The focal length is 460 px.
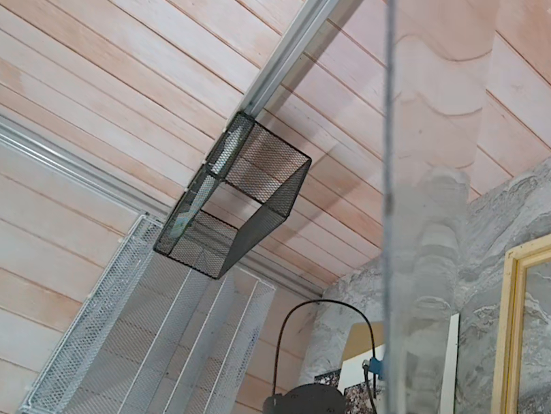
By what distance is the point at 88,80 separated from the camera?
2.812ft

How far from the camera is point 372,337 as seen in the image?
790 mm

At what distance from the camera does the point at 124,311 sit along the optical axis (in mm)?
908

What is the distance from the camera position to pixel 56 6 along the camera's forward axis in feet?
2.48

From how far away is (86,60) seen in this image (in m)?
0.82

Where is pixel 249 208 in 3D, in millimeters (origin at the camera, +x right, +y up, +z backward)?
(-41, 0, -939)

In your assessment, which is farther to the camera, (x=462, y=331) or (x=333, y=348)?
(x=333, y=348)

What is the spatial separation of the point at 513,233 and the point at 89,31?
2.252ft

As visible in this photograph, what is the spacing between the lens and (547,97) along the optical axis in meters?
0.51

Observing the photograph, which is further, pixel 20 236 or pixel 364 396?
pixel 20 236

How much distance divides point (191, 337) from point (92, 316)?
0.16 m

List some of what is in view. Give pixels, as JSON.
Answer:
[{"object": "clear pane", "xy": [434, 133]}]

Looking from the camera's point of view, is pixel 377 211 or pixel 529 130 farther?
pixel 377 211

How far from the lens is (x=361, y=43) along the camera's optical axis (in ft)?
1.91

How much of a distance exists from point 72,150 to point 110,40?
344mm

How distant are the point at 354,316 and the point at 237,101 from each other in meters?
0.45

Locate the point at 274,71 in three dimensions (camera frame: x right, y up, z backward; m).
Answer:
(0.002, 0.168, -0.616)

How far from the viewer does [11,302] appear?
3.155ft
